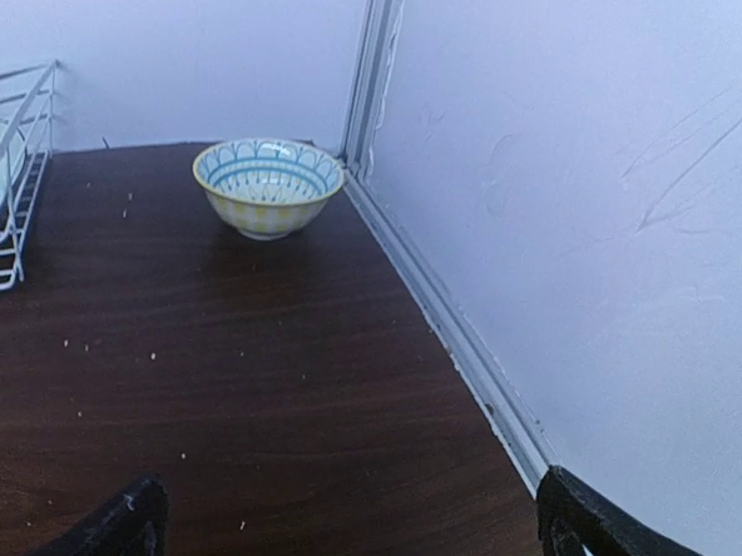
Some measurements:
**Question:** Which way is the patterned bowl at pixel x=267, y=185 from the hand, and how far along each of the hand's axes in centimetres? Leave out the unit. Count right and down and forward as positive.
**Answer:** [-7.4, -1.1, 31.8]

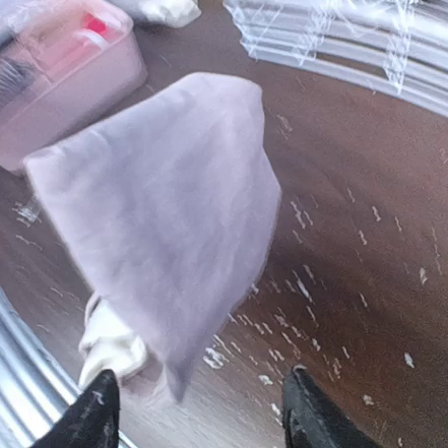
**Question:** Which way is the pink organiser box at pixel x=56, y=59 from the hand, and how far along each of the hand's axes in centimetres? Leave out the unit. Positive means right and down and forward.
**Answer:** [-16.3, -9.8, 32.9]

